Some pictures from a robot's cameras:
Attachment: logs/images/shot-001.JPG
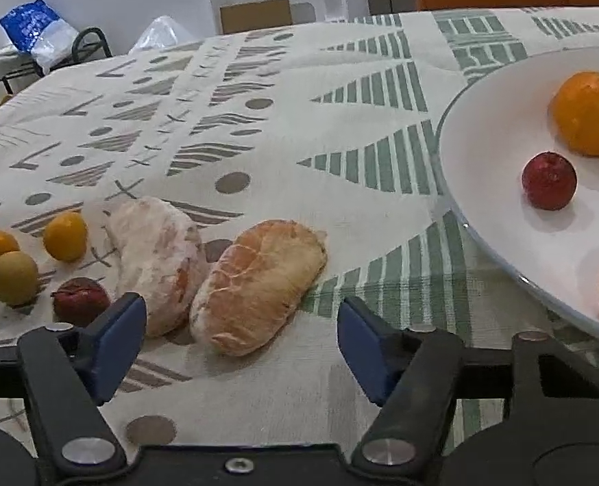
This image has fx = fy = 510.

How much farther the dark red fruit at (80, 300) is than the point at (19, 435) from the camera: 33 millimetres.
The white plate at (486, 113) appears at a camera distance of 225 millimetres.
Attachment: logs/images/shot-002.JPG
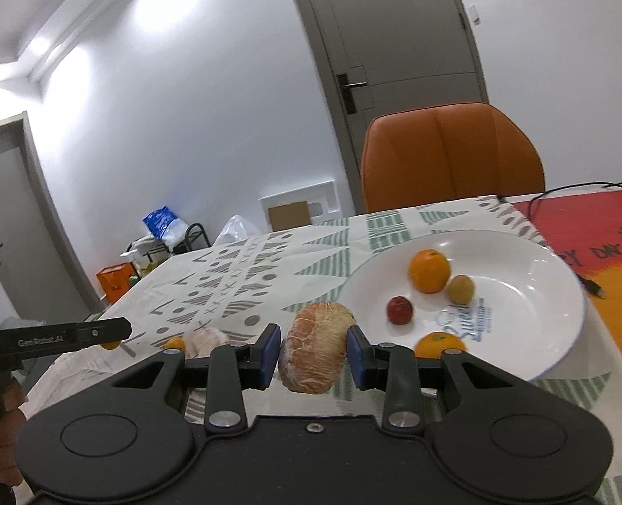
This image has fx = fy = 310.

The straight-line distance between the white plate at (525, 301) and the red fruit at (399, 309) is 115 millimetres.
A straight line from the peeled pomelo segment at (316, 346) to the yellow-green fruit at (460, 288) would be 175 millimetres long.
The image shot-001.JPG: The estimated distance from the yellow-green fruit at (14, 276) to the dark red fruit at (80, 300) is 50 millimetres.
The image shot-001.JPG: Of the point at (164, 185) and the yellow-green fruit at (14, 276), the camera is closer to the yellow-green fruit at (14, 276).
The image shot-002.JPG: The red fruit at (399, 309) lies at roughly 245 millimetres from the camera.
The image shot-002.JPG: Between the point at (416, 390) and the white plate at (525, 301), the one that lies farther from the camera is the white plate at (525, 301).
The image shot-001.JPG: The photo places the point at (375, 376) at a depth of 102 millimetres.
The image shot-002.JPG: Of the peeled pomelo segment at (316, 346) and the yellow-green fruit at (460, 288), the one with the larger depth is the yellow-green fruit.
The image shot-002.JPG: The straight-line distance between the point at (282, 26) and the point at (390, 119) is 1175 millimetres.
